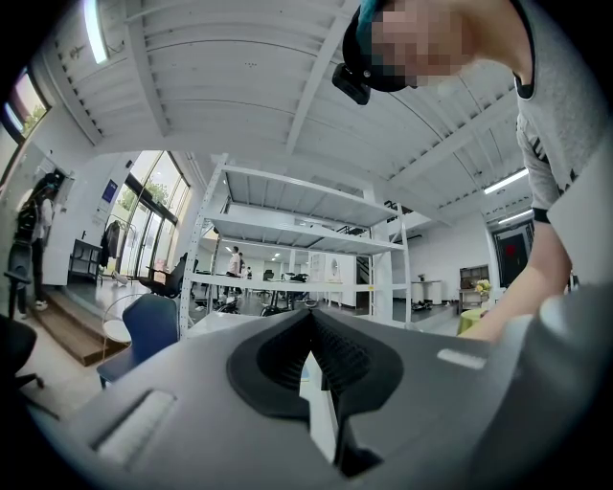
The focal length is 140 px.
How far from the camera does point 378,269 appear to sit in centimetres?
188.3

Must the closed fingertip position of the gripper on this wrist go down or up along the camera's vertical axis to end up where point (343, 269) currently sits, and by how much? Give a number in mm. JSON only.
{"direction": "down", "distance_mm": 771}

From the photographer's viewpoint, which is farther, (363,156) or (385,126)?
(363,156)

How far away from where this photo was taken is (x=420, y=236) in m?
4.380

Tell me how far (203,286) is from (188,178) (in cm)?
451.7

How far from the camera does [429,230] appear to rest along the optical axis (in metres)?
4.178

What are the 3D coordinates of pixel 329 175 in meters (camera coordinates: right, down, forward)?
(0.341, -1.053, 2.097)

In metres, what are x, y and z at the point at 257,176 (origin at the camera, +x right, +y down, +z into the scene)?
(-0.404, -0.535, 1.055)

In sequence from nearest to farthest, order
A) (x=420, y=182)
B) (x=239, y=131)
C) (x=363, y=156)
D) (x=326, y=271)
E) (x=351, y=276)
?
(x=239, y=131), (x=363, y=156), (x=420, y=182), (x=351, y=276), (x=326, y=271)

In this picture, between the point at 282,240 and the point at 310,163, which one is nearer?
the point at 282,240

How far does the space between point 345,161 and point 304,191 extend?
4.366ft

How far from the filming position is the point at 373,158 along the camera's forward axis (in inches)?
77.59

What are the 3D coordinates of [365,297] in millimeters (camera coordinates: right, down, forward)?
(1713, 1605, 3989)

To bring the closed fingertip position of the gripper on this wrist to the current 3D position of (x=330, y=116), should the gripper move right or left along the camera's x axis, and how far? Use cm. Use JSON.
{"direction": "right", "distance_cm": 26.8}

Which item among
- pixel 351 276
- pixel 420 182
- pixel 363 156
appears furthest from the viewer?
pixel 351 276

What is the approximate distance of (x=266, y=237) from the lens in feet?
4.512

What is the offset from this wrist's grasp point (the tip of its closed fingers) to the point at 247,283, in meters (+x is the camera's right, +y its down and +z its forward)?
(-0.395, 0.206, 0.759)

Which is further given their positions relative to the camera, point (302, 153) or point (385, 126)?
point (302, 153)

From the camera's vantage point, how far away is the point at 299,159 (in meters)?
1.835

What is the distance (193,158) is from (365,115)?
5.607 m

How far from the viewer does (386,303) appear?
1.712m

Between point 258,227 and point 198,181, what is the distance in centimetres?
666.1

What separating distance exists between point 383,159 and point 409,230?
11.594ft

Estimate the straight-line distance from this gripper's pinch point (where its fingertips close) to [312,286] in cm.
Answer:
93.9

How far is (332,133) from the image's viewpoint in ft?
5.345

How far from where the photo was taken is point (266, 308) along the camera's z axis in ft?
5.400

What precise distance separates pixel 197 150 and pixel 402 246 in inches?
113.60
